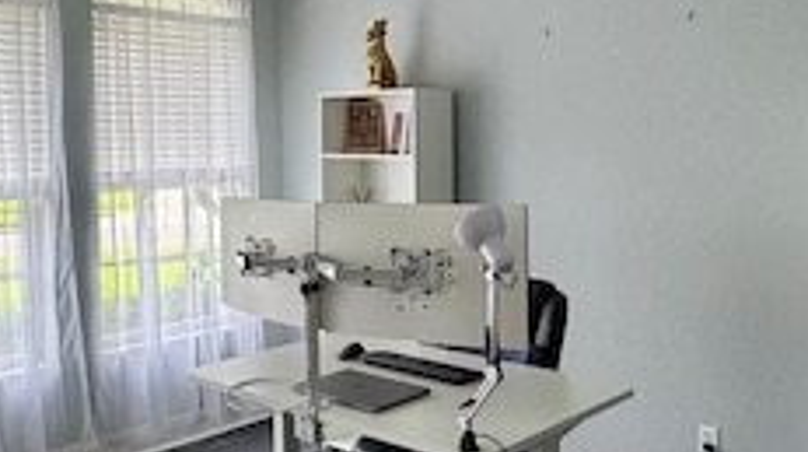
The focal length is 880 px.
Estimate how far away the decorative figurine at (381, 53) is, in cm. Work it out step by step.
Edges: (373, 19), (386, 89)
Real size ≈ 31.4 cm
Size in the image = √((386 - 373)² + (89 - 19)²) = 71 px
Depth = focal length · real size / size in the image = 880 · 31.4 / 71 = 389.2 cm
